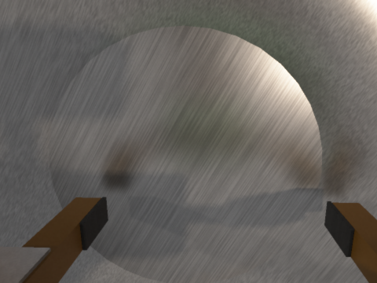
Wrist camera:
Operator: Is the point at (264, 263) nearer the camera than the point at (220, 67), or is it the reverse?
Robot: point at (220, 67)
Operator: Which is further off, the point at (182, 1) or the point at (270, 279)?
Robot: point at (270, 279)
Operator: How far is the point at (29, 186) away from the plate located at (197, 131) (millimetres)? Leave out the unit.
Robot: 92
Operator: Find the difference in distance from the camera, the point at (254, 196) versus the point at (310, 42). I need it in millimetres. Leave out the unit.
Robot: 27
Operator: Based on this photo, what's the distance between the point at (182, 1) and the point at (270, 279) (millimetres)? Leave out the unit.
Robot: 154
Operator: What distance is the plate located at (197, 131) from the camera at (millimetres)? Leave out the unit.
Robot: 148
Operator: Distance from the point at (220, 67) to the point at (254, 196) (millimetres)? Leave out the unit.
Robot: 70
